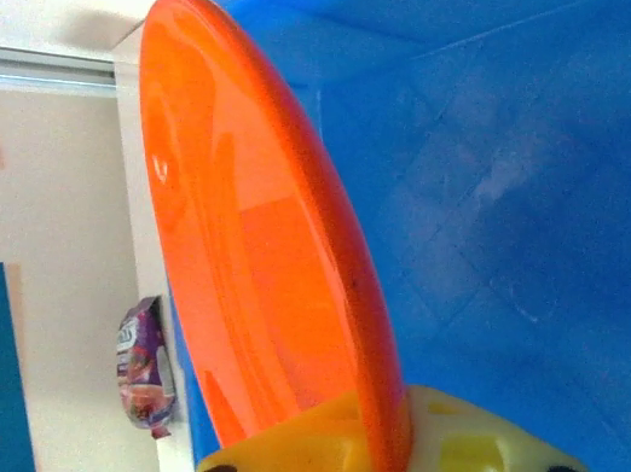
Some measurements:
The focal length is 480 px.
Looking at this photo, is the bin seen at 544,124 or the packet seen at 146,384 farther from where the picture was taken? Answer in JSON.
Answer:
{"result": "packet"}
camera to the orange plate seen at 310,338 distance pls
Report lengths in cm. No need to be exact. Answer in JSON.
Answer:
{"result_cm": 13}
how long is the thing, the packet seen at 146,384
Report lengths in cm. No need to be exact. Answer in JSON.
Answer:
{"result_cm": 15}
